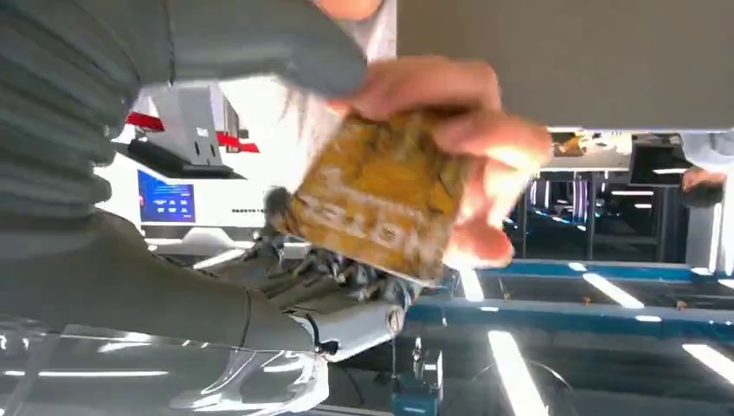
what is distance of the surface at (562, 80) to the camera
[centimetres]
approximately 26.1 centimetres

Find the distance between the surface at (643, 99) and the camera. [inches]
approximately 10.0 inches

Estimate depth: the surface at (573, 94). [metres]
approximately 0.259 metres

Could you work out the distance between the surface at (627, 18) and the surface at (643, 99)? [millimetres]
approximately 63 millimetres

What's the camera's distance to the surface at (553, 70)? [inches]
approximately 10.3 inches

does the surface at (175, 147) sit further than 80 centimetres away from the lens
yes

